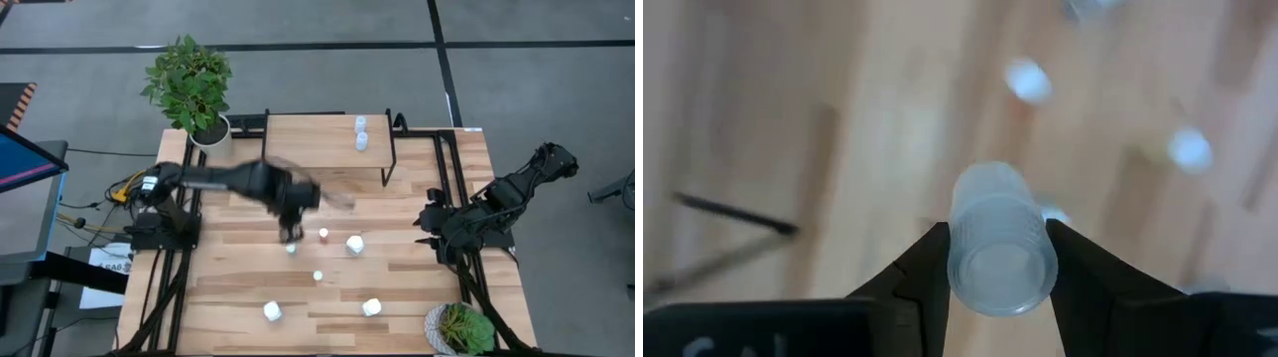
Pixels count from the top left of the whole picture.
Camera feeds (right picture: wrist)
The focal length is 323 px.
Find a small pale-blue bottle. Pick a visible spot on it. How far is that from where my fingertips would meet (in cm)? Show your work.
Where the fingertips would meet: pixel (993, 238), depth ≈ 11.0 cm
Small pale-blue bottle: pixel (999, 243), depth ≈ 8.7 cm
Ahead = object depth - fingertip depth = 8.7 - 11.0 = -2.3 cm
Right of the fingertips ≈ 0.0 cm
Down from the fingertips ≈ -0.2 cm
Total distance = sqrt(ahead^2 + right^2 + down^2) = sqrt((-2.3)^2 + 0.0^2 + (-0.2)^2) = 2.3 cm
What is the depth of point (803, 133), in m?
0.31
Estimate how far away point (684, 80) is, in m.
0.31
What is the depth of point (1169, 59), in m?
0.29
